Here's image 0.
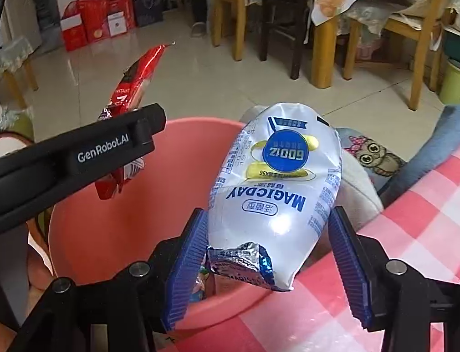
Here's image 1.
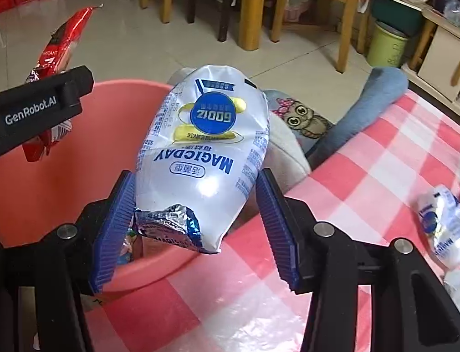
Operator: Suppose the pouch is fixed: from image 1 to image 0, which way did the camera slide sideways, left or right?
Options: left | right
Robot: left
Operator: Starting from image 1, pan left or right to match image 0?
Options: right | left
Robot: left
